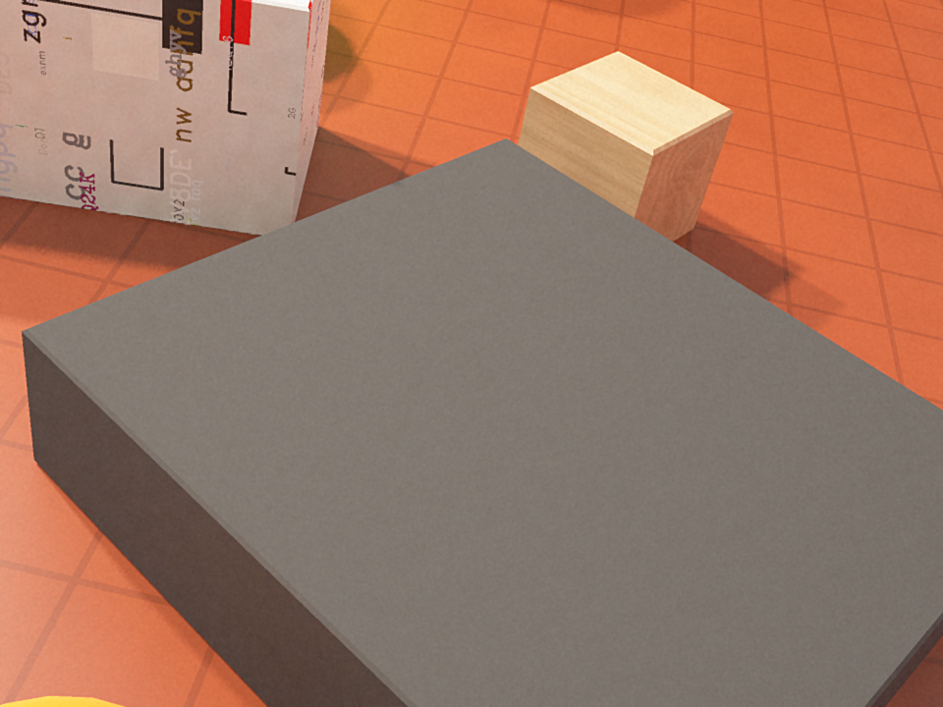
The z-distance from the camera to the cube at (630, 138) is 34.3 centimetres.
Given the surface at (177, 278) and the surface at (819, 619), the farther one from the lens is the surface at (177, 278).
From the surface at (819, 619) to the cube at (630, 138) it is 16.6 centimetres.
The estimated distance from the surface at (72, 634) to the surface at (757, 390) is 15.9 centimetres.
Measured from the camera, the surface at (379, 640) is 20.3 centimetres away.
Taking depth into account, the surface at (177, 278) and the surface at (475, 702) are 12.4 centimetres apart.
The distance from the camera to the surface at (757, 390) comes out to 27.3 centimetres.
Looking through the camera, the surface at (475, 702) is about 19.6 centimetres away.
